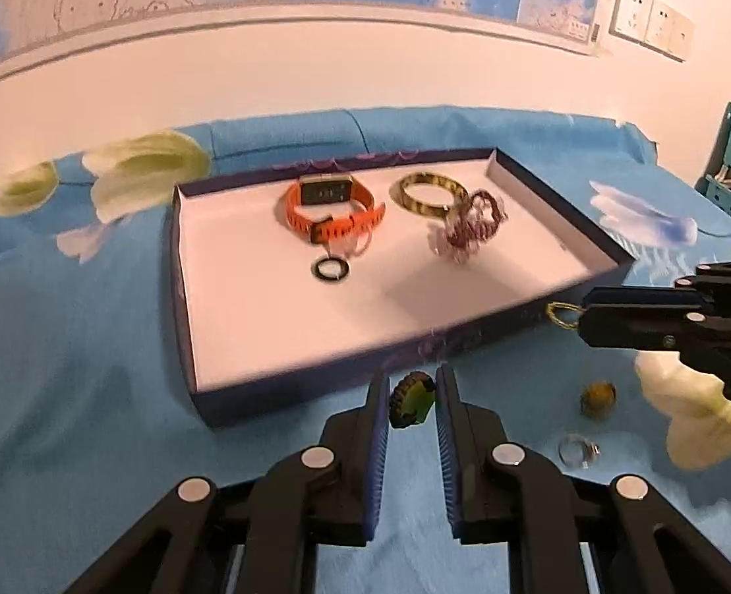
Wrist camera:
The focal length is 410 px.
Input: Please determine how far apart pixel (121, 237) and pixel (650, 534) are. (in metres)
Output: 0.332 metres
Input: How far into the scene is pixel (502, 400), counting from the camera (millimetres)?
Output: 200 millimetres
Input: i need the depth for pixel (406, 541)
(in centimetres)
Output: 14.6 centimetres
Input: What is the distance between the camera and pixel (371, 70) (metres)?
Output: 0.358 metres
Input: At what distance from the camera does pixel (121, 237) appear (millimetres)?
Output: 267 millimetres
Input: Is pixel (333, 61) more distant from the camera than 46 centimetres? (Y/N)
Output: N
